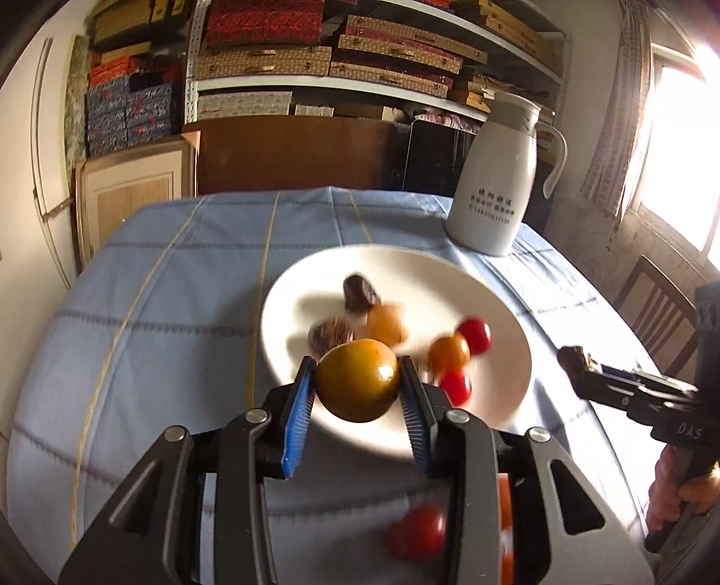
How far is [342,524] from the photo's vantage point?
0.437 ft

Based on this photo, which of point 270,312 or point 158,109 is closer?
point 270,312

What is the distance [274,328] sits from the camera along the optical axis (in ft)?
0.719

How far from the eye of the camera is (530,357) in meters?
0.218

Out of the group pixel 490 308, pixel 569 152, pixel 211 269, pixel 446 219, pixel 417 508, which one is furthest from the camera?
pixel 569 152

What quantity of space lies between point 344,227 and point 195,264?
0.813 ft

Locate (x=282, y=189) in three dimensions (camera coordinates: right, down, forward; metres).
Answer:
(-0.308, -0.446, 1.064)

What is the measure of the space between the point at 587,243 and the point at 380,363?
5.512 feet

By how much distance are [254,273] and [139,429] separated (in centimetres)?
22.4

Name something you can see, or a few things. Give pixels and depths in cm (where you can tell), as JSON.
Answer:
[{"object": "white oval plate", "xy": [495, 396], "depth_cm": 21.0}, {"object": "white thermos jug", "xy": [497, 176], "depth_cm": 38.7}, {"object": "blue checked tablecloth", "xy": [158, 315], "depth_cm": 24.3}, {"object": "chair", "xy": [652, 311]}, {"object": "yellow-green round fruit", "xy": [357, 380], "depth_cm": 10.2}]

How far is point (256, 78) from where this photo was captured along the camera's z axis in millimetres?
772

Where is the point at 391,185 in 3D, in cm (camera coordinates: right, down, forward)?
(15.9, -49.9, 117.2)

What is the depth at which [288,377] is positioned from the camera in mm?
182

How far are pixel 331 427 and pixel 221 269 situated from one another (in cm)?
25.6

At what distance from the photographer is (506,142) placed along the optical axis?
0.360 m

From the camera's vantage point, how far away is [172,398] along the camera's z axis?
0.590 ft

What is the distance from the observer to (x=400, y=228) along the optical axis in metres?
0.481

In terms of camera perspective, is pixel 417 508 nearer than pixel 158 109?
Yes
